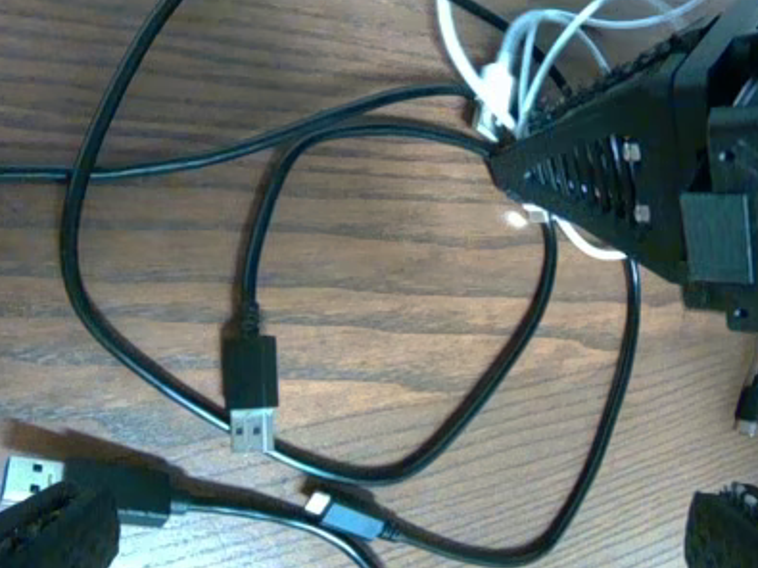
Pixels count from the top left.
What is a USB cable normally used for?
It is used to carry power or data between electronic devices.

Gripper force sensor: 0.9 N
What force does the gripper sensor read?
0.9 N

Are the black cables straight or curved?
Curved and looping

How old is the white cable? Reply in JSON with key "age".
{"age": "can't tell from the photo"}

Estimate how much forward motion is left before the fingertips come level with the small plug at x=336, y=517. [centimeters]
About 7.7cm

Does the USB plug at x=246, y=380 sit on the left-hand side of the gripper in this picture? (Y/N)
Y

